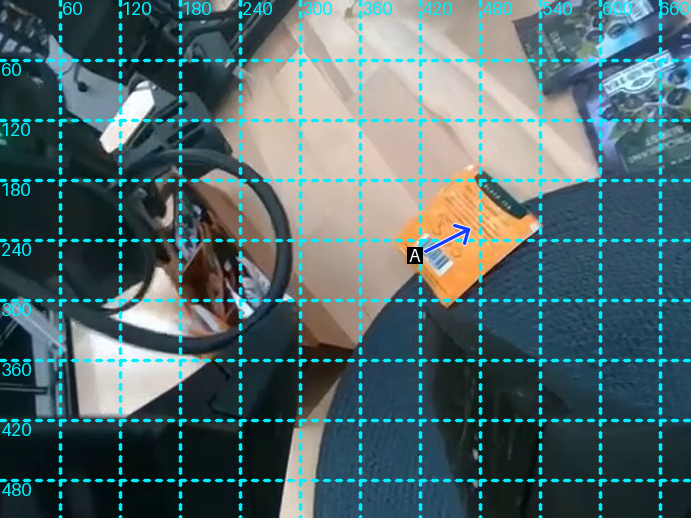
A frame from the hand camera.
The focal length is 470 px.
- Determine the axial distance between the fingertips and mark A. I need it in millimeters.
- 188 mm
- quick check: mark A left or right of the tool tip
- right
